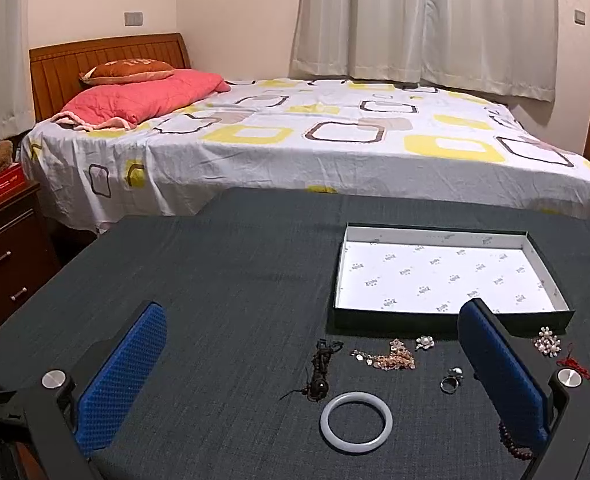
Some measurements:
Looking at this photo, what's the depth of the surface at (x=209, y=444)? Roughly is fine. Reply in plain English.
Its depth is about 29 centimetres.
the depth at the surface at (x=144, y=234)? Roughly is fine. Reply in plain English.
Close to 63 centimetres.
Work out how far the surface at (x=150, y=456) is from the camera's viewpoint. Roughly is fine. Reply in plain English.
The camera is 27 centimetres from the surface at (x=150, y=456).
Can you tell me which is farther away, the surface at (x=425, y=78) or the surface at (x=22, y=156)? Reply in plain English.
The surface at (x=425, y=78) is further away.
From this vantage point, how far off is the surface at (x=187, y=139)? Roughly is fine. Reply in plain English.
About 96 centimetres from the camera.
Tell me the distance from the viewpoint to the surface at (x=415, y=39). Roughly is fine. Reply in plain English.
Depth: 171 centimetres.
